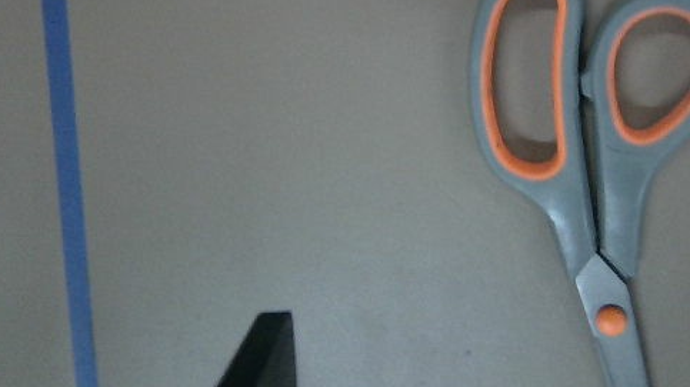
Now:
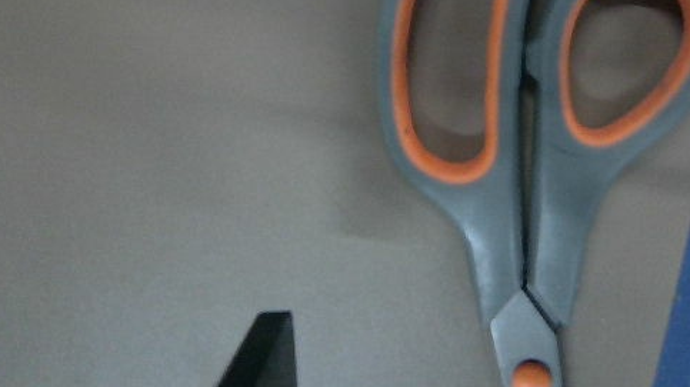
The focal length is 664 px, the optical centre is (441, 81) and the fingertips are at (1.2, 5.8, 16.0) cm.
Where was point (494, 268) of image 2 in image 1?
[573, 239]
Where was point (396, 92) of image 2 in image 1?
[487, 117]
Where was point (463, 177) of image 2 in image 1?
[543, 175]
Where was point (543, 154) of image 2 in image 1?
[602, 154]
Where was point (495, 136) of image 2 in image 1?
[563, 144]
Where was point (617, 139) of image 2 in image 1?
[657, 138]
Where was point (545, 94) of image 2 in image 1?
[599, 110]
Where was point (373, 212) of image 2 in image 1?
[479, 203]
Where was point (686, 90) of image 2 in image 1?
out of view
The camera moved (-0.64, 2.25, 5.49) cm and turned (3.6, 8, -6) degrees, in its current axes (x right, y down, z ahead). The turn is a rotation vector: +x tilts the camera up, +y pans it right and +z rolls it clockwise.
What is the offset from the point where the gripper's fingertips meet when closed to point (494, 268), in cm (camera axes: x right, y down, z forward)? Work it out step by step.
Match in image 1: (573, 239)
Lens distortion: small
Corrected for the turn = (573, 239) rotated by (-3.6, -8, 6) degrees = (461, 289)
Parallax in x = 461 - 494 = -33 px
Pixels from centre = 461 - 441 = 20 px
Depth = (focal length · move right - pixels from centre · move ahead) / parallax = (664 · (-0.64) - 20 · 5.49) / (-33) = (-424.96 - 109.8) / (-33) = -534.76 / (-33) = 16.2 cm
Right of the camera = (x - centre x) · depth / focal length = (494 - 441) · 16.2 / 664 = 1.3 cm
Down from the camera = (y - centre y) · depth / focal length = (268 - 81) · 16.2 / 664 = 4.6 cm
From the fingertips = (right, down, depth) - fingertips = (1.3, 4.6, 16.2) - (1.2, 5.8, 16.0) = (0.1, -1.2, 0.2) cm
Is that point where the fingertips would close? maybe
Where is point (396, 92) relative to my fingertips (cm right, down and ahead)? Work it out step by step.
Match in image 1: (487, 117)
Lens distortion: small
Corrected for the turn = (487, 117) rotated by (-3.6, -8, 6) degrees = (388, 159)
Parallax in y = 159 - 92 = 67 px
Pixels from centre = 159 - 81 = 78 px
Depth = (focal length · move down - pixels from centre · move ahead) / parallax = (664 · 2.25 - 78 · 5.49) / 67 = (1494 - 428.22) / 67 = 1065.78 / 67 = 15.9 cm
Right of the camera = (x - centre x) · depth / focal length = (396 - 441) · 15.9 / 664 = -1.1 cm
Down from the camera = (y - centre y) · depth / focal length = (92 - 81) · 15.9 / 664 = 0.3 cm
From the fingertips = (right, down, depth) - fingertips = (-1.1, 0.3, 15.9) - (1.2, 5.8, 16.0) = (-2.3, -5.5, -0.1) cm
Is that point where the fingertips would close? no
